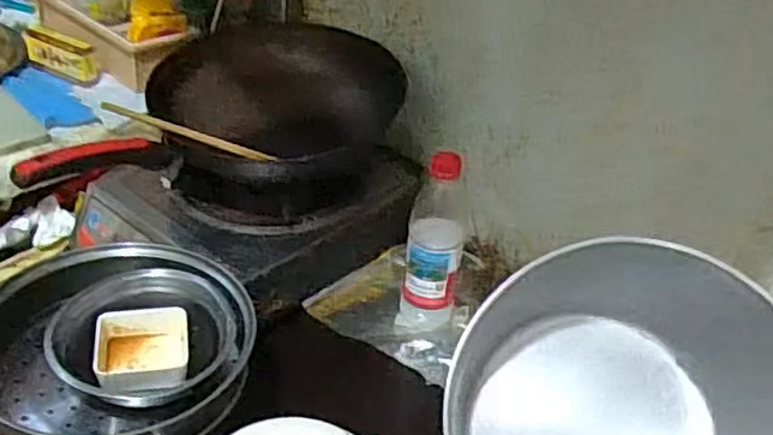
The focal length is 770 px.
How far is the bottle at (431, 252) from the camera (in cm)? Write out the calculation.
Opposite edges: (448, 150), (424, 331)
Real size: about 21.0 cm
Size in the image = sqrt((448 - 424)^2 + (331 - 150)^2) = 183 px
Distance = focal length * real size / size in the image = 770 * 21.0 / 183 = 88.4 cm
